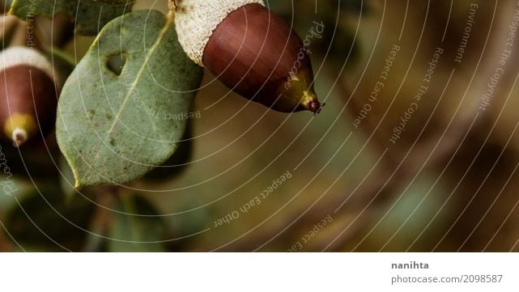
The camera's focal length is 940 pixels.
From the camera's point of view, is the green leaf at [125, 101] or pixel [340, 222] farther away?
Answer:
pixel [340, 222]
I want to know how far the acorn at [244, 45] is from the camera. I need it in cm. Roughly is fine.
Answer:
15
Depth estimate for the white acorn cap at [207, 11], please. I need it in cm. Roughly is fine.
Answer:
15
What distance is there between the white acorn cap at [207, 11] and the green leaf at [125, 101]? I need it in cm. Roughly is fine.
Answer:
2
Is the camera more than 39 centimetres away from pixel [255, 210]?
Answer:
no
